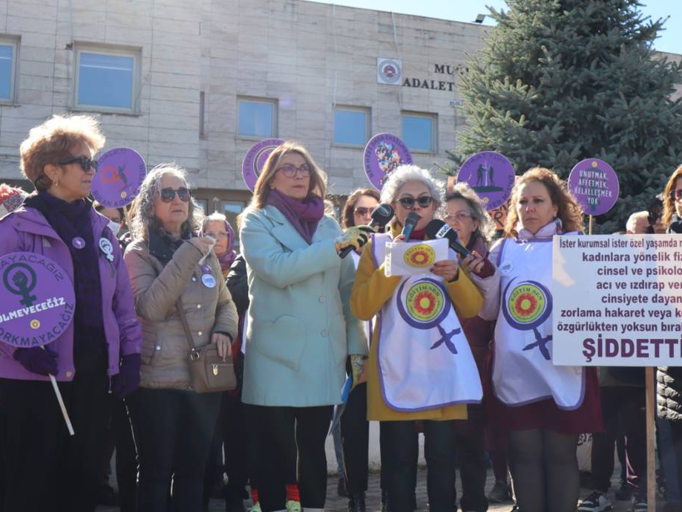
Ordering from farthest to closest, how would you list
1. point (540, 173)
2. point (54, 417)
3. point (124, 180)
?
point (124, 180) > point (540, 173) > point (54, 417)

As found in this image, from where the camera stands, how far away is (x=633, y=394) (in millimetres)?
6130

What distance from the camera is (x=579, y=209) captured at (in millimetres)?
5218

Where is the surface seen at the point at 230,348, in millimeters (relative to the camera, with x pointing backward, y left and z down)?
(-4579, 533, 448)

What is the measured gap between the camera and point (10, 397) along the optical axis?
13.4 ft

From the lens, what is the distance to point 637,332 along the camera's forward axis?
14.0 feet

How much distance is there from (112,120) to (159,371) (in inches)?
785

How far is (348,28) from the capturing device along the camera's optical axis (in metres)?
28.0

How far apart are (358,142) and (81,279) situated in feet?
79.6

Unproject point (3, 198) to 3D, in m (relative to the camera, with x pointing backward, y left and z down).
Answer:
(-6.56, 2.29, -0.40)

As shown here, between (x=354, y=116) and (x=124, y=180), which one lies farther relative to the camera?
(x=354, y=116)

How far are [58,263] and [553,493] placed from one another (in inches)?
101

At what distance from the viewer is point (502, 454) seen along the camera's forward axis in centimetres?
645

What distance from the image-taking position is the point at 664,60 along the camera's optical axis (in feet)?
39.6

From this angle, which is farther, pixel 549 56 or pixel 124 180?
pixel 549 56

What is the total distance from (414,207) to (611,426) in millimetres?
2646

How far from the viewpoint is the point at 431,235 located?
178 inches

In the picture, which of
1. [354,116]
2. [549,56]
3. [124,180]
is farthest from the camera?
[354,116]

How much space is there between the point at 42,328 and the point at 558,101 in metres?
8.70

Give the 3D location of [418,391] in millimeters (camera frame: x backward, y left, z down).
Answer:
(-4474, -376, 660)

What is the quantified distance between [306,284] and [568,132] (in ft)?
25.4

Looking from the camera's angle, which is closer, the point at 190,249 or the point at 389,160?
the point at 190,249

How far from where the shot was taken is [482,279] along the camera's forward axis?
4.81 meters
